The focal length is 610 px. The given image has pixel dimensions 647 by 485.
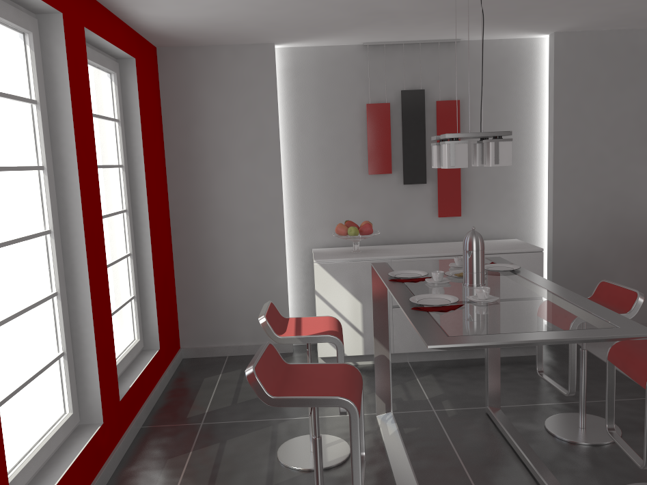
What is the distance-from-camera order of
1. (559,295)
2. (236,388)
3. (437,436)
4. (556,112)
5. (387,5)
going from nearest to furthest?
(559,295) < (437,436) < (387,5) < (236,388) < (556,112)

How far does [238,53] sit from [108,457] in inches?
126

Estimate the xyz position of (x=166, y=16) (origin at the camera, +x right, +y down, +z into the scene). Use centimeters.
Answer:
(-101, -145, 390)

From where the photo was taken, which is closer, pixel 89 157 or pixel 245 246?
pixel 89 157

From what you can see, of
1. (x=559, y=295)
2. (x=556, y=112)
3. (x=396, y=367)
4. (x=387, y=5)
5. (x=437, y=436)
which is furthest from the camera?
(x=556, y=112)

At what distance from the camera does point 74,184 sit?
10.0 ft

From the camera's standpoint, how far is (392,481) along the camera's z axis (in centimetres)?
308

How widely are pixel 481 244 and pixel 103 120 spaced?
2.49 meters

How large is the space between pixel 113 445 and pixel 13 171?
1.63 m

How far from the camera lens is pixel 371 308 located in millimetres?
4758

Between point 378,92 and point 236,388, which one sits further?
point 378,92

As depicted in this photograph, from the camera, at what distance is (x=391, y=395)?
3795 millimetres

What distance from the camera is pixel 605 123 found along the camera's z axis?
16.7 ft

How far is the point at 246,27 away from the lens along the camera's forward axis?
4.33m

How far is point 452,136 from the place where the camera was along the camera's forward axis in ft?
8.89

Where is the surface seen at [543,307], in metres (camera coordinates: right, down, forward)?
(0.90, 0.27, 2.48)

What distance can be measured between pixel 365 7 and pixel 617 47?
244 centimetres

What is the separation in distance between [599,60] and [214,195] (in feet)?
11.1

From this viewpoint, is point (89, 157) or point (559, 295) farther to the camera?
point (89, 157)

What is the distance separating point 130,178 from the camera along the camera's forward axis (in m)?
4.35

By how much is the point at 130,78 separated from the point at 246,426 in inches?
98.6

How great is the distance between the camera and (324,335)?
3.13m

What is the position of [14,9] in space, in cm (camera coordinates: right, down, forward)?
(-137, -103, 269)
